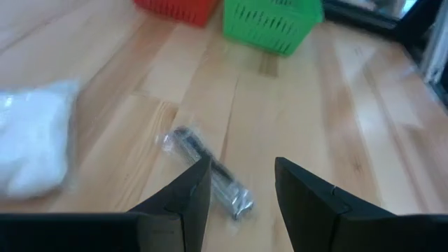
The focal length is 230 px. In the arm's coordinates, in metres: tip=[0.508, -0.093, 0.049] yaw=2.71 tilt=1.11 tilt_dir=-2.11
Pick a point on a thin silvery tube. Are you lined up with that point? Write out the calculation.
Thin silvery tube: pixel (225, 185)
Where the gripper would land if lowered vertically: (224, 211)
Offset right in the image ≈ 0.000 m
Offset up in the image ≈ 0.017 m
Image right, in the arm's axes = (cos(yaw), sin(yaw)) = (cos(2.71), sin(2.71)) = (-0.908, 0.418)
Image up, in the arm's axes = (-sin(yaw), cos(yaw)) = (-0.418, -0.908)
Move = offset right × image right + offset up × image up = 0.000 × (-0.908, 0.418) + 0.017 × (-0.418, -0.908) = (-0.007, -0.015) m
New position = tip + move = (0.508, -0.093) + (-0.007, -0.015) = (0.501, -0.108) m
Distance to move = √((-0.007)² + (-0.015)²) = 0.017 m
Lined up (within 0.02 m)? 0.017 < 0.02, so yes
